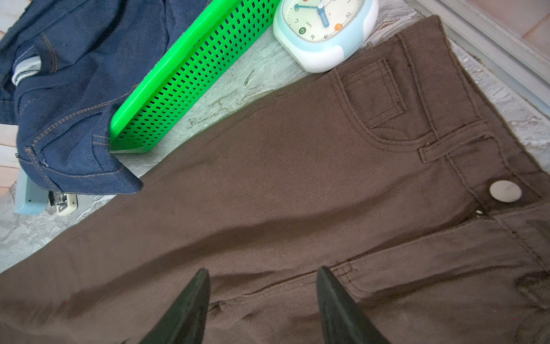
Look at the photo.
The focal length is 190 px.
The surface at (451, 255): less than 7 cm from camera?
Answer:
No.
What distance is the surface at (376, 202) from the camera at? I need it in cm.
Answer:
18.2 cm.
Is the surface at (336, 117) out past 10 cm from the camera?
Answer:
Yes.
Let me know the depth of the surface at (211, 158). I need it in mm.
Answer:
256 mm.
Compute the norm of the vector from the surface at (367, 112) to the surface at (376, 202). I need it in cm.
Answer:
8.6 cm.
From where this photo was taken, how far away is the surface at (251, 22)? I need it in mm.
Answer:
222 mm.
